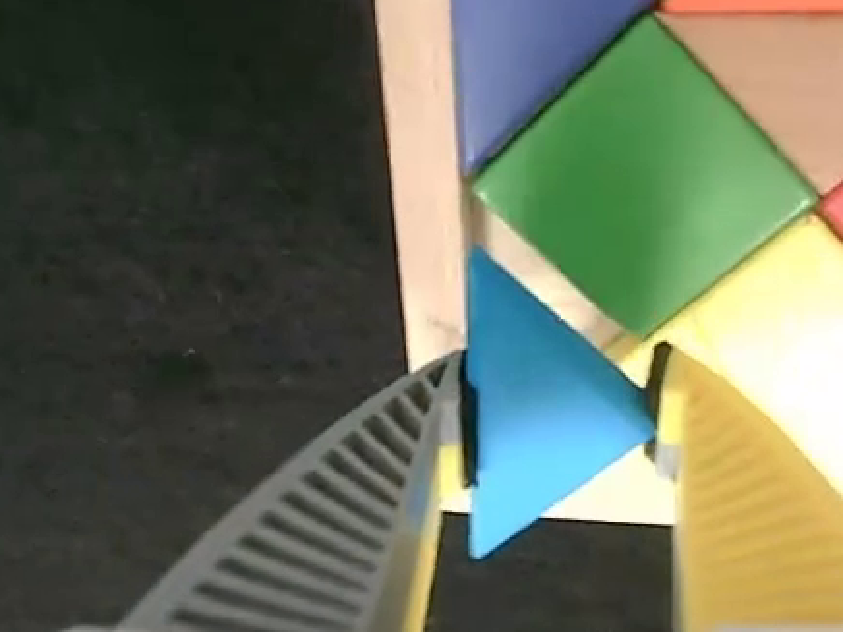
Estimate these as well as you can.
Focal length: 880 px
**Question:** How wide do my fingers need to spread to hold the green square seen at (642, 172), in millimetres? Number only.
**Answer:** 36

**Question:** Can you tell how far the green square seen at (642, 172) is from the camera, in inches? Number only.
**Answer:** 5

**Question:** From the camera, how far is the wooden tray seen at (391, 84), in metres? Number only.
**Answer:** 0.12

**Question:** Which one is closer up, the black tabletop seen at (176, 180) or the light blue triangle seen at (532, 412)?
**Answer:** light blue triangle

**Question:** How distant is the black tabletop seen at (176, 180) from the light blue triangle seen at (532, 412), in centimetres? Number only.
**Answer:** 7

